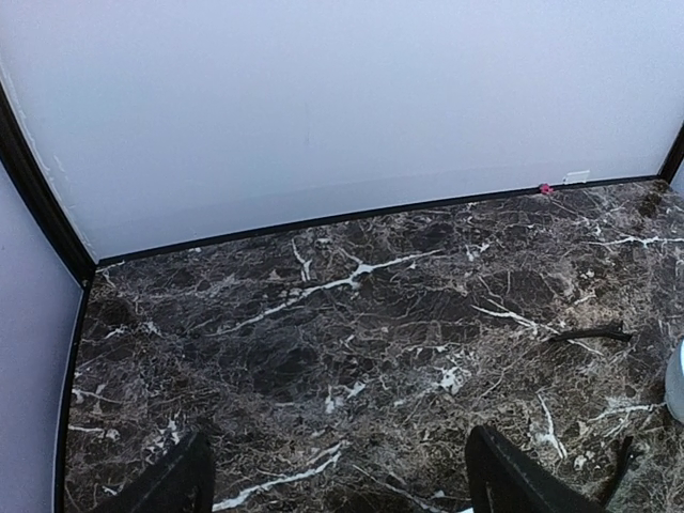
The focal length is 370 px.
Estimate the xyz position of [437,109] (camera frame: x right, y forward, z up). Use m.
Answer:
(0.132, 0.423, 0.186)

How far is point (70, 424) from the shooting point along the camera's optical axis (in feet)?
0.957

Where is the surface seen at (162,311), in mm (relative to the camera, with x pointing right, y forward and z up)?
(-197, 393, -63)

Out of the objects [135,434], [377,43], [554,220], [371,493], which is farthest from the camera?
[554,220]

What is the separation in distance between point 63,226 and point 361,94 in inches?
16.73

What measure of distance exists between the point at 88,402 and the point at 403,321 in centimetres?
35.4

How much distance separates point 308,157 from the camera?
43.7 cm

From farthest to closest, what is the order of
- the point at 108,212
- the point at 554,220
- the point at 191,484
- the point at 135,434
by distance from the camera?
the point at 554,220 > the point at 108,212 > the point at 135,434 > the point at 191,484

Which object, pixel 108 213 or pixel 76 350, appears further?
pixel 108 213

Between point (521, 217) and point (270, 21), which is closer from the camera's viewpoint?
point (270, 21)

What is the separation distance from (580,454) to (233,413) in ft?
1.107

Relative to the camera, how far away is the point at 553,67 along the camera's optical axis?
1.311 feet

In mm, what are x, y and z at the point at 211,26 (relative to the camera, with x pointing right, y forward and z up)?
(-120, 298, 228)

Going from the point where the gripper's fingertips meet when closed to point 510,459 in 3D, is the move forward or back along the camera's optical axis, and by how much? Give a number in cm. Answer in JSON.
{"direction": "back", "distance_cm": 2.3}

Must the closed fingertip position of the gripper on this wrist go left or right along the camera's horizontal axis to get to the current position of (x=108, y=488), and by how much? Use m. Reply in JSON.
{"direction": "left", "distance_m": 0.213}

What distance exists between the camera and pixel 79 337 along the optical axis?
1.208 ft

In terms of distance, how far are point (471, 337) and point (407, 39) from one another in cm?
33.1

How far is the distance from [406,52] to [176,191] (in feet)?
1.053

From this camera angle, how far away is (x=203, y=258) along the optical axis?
0.449m

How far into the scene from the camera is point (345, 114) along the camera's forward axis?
406mm

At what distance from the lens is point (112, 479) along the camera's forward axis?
25.9 centimetres

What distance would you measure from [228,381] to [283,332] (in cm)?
7.7

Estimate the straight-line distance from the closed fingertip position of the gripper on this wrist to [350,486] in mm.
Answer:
221

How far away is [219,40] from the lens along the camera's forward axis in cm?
31.1

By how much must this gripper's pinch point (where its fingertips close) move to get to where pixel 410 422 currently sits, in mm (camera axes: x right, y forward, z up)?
(68, 211, -94)

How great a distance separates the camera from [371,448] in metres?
0.289
